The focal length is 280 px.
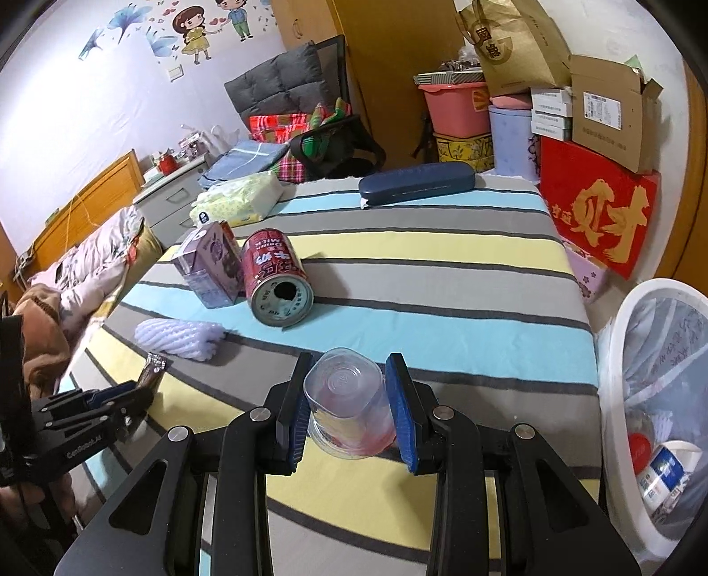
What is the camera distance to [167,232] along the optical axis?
1037mm

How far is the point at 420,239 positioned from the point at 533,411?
0.588 ft

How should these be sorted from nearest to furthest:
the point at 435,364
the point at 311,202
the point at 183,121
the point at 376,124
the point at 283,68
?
the point at 435,364 → the point at 311,202 → the point at 283,68 → the point at 376,124 → the point at 183,121

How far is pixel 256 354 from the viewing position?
19.5 centimetres

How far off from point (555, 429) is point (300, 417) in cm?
13.2

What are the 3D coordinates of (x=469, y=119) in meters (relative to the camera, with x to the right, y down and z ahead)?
(0.397, -0.573, 0.746)

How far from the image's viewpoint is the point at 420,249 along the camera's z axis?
0.241 meters

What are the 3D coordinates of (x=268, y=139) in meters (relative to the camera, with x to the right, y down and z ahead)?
(-0.287, -0.507, 0.810)

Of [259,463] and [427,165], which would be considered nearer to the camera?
[259,463]

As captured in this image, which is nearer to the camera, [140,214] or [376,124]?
[376,124]

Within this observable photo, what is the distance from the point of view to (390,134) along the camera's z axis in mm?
902

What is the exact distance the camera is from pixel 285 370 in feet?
0.586

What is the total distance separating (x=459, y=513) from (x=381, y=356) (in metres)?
0.131

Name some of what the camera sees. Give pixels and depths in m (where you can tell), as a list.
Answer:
- white trash bin [640,305]
- sachet [153,371]: 0.193 m
- dark blue case [416,182]: 0.303 m
- clear plastic cup [347,409]
- red gift box [600,211]
- bed [77,283]

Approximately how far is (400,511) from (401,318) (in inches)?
4.91

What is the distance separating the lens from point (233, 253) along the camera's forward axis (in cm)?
26.1

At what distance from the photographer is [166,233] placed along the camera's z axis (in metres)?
1.038

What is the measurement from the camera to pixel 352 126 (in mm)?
717
